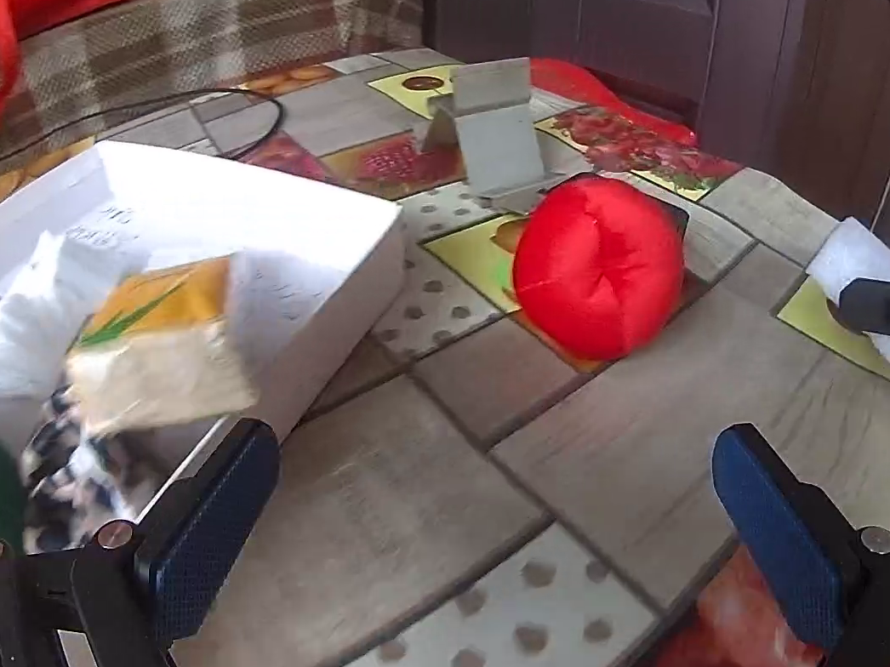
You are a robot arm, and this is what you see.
From the camera's view, can you rule out the yellow tissue pack at (154, 360) being to the left of the red plush at (598, 253)? Answer: no
If the yellow tissue pack at (154, 360) were slid straight toward the red plush at (598, 253), would it move right or left across the image? Answer: right
Would the yellow tissue pack at (154, 360) lead if the yellow tissue pack at (154, 360) and the red plush at (598, 253) got reeled in toward the camera together? Answer: yes
If you slide a card upward over the picture from the bottom, which of the red plush at (598, 253) or the yellow tissue pack at (154, 360) disappears sooner? Answer: the yellow tissue pack
